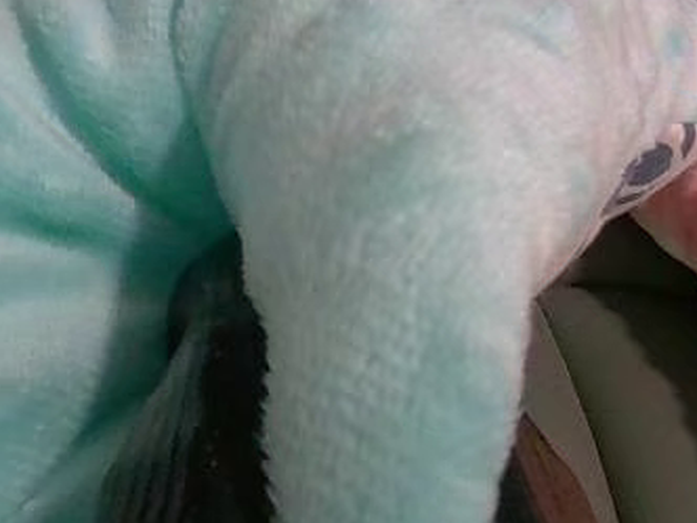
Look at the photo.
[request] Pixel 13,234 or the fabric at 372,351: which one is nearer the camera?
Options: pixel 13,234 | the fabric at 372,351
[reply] the fabric at 372,351
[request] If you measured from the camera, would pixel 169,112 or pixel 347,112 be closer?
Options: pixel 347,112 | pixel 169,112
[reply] pixel 347,112
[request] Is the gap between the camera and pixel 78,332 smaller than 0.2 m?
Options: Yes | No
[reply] Yes
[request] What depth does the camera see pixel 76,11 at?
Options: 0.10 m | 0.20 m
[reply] 0.10 m
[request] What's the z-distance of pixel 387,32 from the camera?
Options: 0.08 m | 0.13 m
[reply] 0.08 m
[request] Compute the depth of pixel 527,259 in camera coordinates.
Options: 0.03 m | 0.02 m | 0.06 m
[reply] 0.06 m
